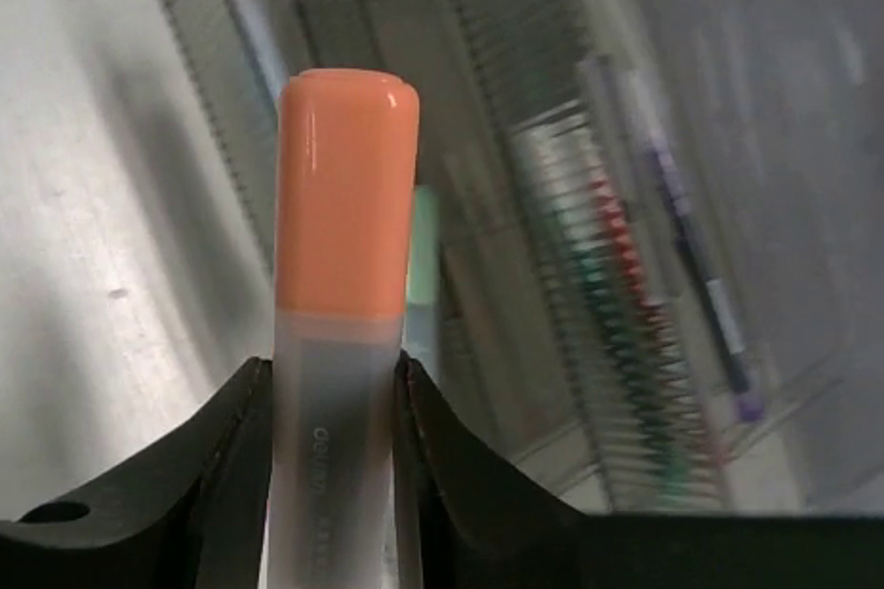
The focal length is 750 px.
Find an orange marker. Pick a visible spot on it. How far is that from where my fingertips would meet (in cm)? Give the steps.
Where the fingertips would meet: at (334, 376), depth ≈ 14.9 cm
Orange marker: at (347, 153), depth ≈ 12.0 cm
Forward = object depth − fingertip depth = 12.0 − 14.9 = -2.9 cm
Right of the fingertips ≈ 0.3 cm
Down from the fingertips ≈ -3.9 cm
Total distance = √(forward² + right² + down²) = √((-2.9)² + 0.3² + (-3.9)²) = 4.9 cm
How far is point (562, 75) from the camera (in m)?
0.234
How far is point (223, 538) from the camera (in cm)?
8.7
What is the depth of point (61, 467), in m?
0.276
